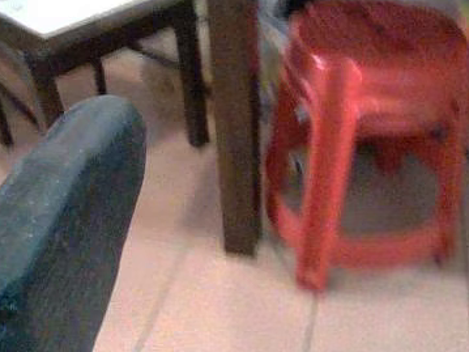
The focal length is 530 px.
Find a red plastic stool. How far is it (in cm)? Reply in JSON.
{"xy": [375, 68], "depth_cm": 79.0}
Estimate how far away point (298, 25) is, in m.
0.895
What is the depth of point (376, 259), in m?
0.928
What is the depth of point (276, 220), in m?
1.006
